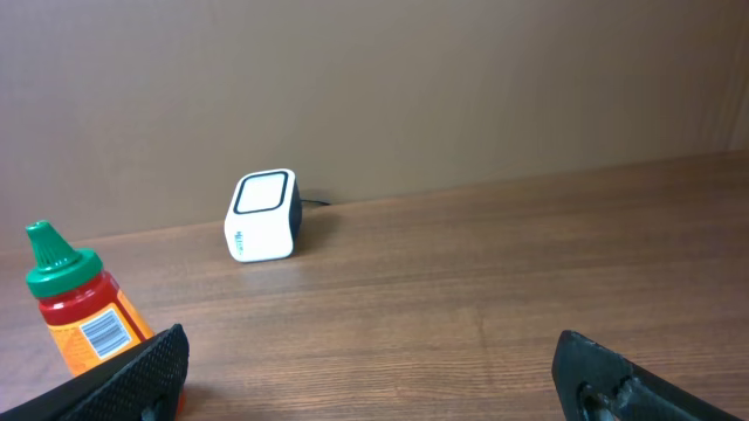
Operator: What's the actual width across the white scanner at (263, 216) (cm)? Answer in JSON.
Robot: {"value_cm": 10.1}
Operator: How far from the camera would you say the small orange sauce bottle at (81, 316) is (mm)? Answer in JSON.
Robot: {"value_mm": 159}
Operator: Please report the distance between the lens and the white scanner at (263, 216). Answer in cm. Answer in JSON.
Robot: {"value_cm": 49.9}
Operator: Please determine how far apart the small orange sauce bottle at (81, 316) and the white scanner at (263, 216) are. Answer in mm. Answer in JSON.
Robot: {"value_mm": 343}
